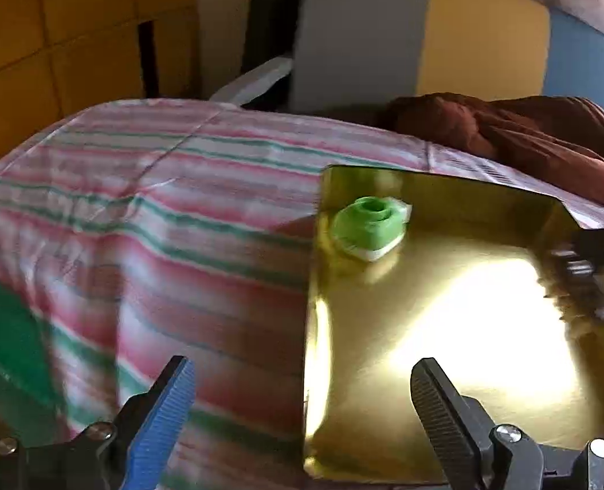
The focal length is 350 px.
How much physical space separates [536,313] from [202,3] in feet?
4.930

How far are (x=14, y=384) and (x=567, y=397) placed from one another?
1.451 ft

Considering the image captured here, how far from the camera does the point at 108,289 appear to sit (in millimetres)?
264

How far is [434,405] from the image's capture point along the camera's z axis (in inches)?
3.41

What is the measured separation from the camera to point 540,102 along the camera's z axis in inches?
23.99

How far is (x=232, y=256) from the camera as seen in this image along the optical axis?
0.311 metres

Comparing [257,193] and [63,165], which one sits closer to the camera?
[257,193]

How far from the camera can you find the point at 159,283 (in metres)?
0.281

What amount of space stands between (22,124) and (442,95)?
978 millimetres

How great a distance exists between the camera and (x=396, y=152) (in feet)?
1.543

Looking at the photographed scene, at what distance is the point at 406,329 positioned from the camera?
0.833ft

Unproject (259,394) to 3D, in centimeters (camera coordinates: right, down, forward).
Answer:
(-2.8, 9.7, 21.2)

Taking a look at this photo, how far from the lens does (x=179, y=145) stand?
47.5 cm

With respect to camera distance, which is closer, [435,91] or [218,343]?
[218,343]

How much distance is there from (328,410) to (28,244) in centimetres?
35.7

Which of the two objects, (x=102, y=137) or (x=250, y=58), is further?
(x=250, y=58)

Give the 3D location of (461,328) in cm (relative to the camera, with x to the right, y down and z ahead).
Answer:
(12.8, 6.5, 25.5)
